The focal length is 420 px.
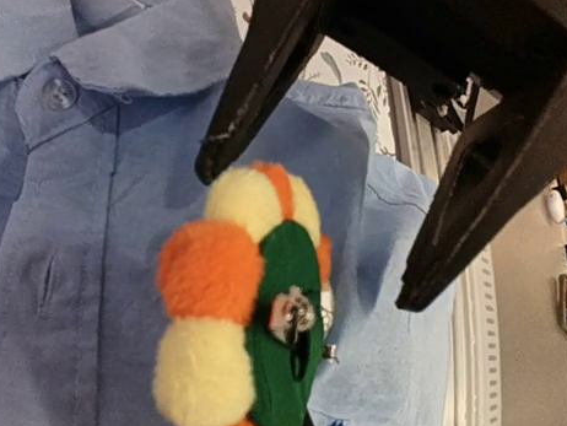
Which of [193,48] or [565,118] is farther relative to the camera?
[193,48]

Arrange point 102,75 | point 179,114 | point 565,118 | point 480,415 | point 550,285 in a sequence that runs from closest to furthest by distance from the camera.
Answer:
point 565,118 → point 102,75 → point 179,114 → point 480,415 → point 550,285

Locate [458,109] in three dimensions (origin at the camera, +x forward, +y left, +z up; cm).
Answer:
(36.0, -16.4, 9.6)

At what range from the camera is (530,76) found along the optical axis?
10.1 centimetres

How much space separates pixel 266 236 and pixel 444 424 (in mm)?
256

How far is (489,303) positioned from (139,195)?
0.317 m

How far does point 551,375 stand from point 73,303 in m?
0.539

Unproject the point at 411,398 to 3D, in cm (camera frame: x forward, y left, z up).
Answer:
(20.0, -6.8, -9.8)

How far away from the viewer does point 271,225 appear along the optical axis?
7.0 centimetres

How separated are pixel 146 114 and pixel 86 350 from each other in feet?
0.273

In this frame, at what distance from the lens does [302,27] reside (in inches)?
3.60

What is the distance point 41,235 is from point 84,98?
5.0 centimetres

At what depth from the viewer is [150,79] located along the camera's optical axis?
13.5 centimetres

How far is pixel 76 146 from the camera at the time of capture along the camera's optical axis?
4.82 inches

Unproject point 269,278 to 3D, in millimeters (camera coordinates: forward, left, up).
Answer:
(65, 2, -10)

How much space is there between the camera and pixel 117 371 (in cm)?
10.8

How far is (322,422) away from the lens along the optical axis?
167 mm

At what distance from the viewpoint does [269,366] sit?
6.2cm

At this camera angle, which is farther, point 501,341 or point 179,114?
point 501,341

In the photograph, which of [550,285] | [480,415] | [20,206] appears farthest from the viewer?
[550,285]

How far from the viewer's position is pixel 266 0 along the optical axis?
3.39 inches

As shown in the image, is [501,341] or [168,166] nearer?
[168,166]

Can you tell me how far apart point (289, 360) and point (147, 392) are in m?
0.063
